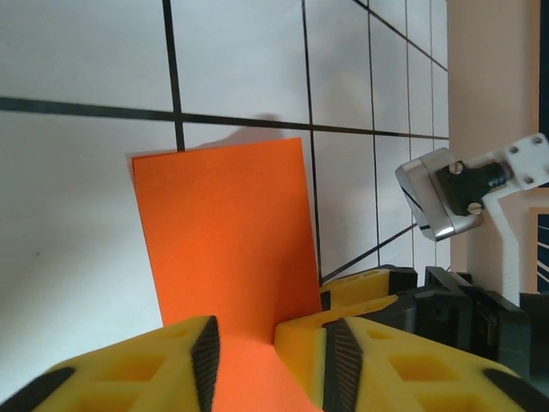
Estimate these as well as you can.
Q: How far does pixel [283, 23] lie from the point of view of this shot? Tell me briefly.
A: It's about 0.189 m away.
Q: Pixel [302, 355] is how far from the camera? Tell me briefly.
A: Looks like 0.149 m.
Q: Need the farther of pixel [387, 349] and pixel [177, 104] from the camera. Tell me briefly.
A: Pixel [177, 104] is further.
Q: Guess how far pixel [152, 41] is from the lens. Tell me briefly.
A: Pixel [152, 41] sits about 0.126 m away.
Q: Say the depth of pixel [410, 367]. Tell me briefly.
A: It's about 0.072 m away.
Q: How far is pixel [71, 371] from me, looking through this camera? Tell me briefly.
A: Depth: 0.064 m.
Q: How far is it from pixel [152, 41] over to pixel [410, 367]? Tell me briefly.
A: roughly 0.134 m
